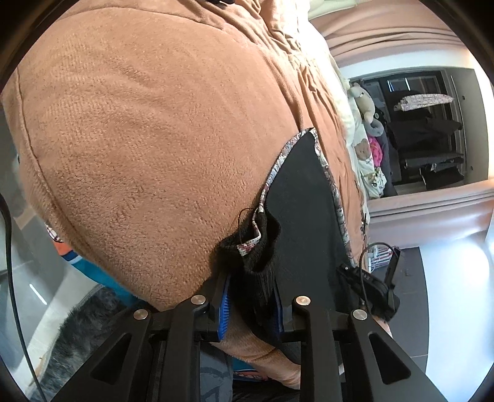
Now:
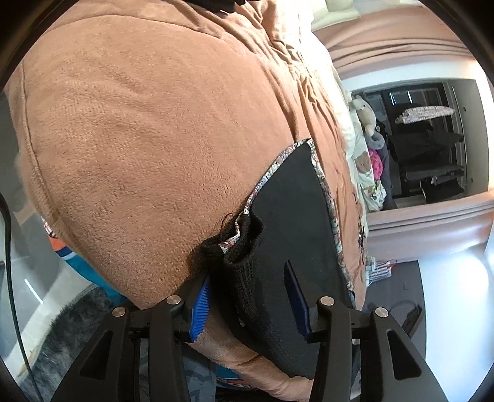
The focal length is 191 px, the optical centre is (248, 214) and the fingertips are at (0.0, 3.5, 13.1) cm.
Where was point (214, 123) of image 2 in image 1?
[226, 117]
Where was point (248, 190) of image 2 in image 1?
[261, 184]
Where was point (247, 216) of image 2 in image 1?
[263, 214]
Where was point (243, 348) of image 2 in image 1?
[261, 343]
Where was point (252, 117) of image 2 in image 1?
[259, 109]
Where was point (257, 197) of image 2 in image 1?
[269, 192]
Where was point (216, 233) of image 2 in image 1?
[235, 231]
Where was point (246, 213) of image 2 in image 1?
[262, 211]
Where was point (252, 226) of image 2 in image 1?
[269, 225]
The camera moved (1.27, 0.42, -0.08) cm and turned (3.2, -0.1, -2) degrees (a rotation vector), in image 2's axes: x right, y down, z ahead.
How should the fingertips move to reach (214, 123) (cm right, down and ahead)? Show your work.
In image 1: (226, 117)
Lens distortion: too large to triangulate
Estimated depth ≈ 13.8 cm
Right of the camera ≈ -2.7 cm
Down from the camera ≈ -7.2 cm
Offset = (right, down, depth) - fingertips = (-2.7, -7.2, 13.8) - (0.0, 3.5, 13.1) = (-2.7, -10.7, 0.7) cm
Between the fingers? no
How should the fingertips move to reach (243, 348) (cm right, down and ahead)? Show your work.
In image 1: (261, 343)
Lens distortion: too large to triangulate
Estimated depth ≈ 12.6 cm
Right of the camera ≈ -0.4 cm
Down from the camera ≈ 10.8 cm
Offset = (right, down, depth) - fingertips = (-0.4, 10.8, 12.6) - (0.0, 3.5, 13.1) = (-0.4, 7.3, -0.5) cm
Between the fingers? no
